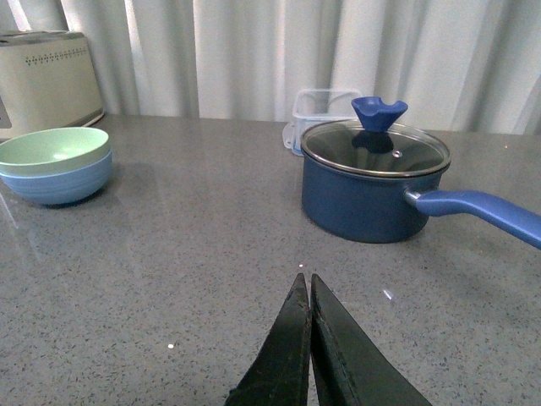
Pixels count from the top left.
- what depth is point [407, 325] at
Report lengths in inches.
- 11.1 inches
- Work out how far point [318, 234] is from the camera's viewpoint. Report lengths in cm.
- 39.3 centimeters
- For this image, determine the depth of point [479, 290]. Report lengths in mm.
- 316 millimeters
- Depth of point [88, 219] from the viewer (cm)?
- 41.6 centimeters
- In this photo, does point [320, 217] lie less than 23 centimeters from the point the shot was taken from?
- no
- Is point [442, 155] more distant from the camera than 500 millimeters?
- no
